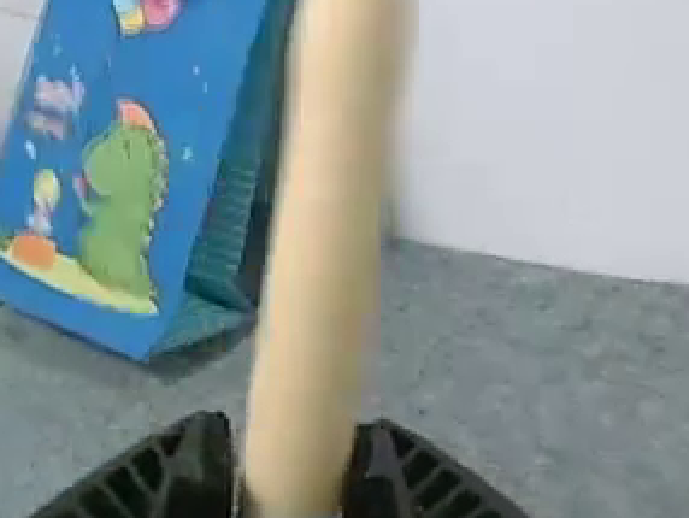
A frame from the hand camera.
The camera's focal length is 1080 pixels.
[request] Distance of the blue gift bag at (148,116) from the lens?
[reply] 0.585 m
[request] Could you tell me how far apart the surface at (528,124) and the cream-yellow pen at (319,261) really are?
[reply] 0.440 m
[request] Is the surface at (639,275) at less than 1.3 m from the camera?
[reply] yes
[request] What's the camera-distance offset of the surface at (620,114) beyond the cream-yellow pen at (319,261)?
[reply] 0.386 m
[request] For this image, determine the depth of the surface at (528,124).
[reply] 0.537 m
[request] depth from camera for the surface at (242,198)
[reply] 0.565 m
